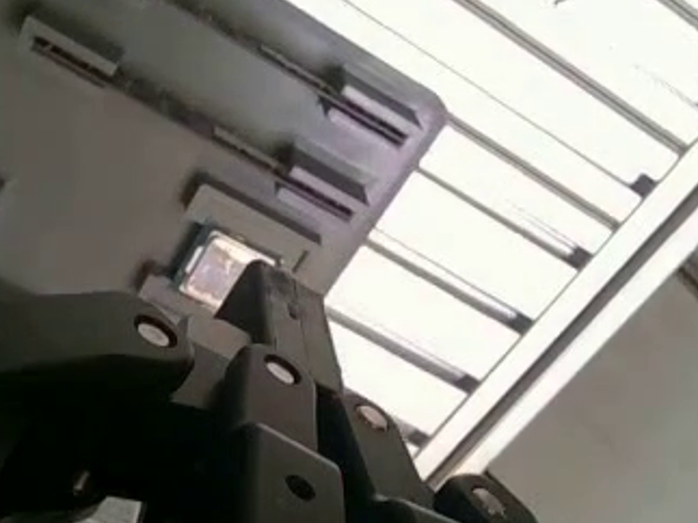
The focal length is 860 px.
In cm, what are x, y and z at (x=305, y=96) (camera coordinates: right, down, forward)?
(-1.7, -6.4, 33.8)

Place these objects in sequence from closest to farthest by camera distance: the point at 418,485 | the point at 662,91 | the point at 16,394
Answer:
the point at 16,394 < the point at 418,485 < the point at 662,91

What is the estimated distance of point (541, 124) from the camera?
14.33 inches

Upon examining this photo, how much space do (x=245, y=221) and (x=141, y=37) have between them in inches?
3.23

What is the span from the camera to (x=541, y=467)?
4.794ft

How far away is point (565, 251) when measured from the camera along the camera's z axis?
1.286ft

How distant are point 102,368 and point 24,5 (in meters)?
0.258

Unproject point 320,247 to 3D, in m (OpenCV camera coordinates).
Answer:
(-0.012, -0.006, 0.360)

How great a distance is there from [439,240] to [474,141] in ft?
0.150

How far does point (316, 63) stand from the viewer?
334 millimetres

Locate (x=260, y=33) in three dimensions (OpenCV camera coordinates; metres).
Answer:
(-0.034, -0.085, 0.326)

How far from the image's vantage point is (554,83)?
35.6 centimetres

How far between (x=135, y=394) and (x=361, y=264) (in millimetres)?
284

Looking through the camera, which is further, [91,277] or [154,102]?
[91,277]

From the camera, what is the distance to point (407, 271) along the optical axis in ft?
1.273

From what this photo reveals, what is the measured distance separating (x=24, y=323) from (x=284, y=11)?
0.251 metres

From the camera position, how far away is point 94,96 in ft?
1.085

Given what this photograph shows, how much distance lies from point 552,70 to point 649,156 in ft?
0.191

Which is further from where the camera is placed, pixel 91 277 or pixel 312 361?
pixel 91 277

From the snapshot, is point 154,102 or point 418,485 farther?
point 154,102

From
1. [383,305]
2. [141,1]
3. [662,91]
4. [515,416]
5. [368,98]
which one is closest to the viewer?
[141,1]

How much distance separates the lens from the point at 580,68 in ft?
1.164

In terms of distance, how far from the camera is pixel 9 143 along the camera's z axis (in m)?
0.335
